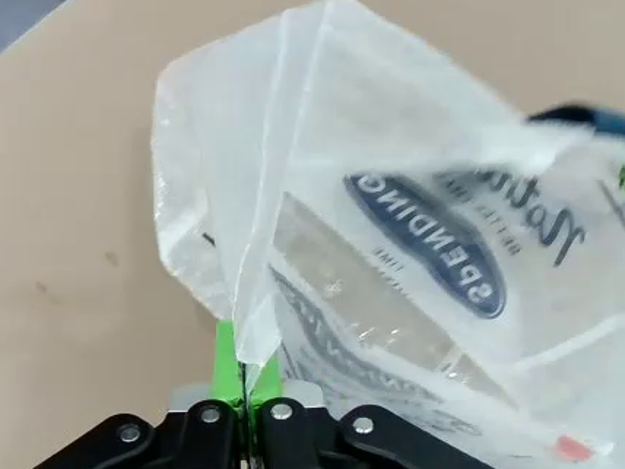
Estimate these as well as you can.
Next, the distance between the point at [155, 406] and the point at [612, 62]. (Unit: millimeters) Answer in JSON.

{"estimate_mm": 575}

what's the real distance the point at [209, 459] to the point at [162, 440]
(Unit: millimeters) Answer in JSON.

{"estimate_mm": 15}

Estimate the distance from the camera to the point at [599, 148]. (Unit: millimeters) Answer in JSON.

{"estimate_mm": 231}

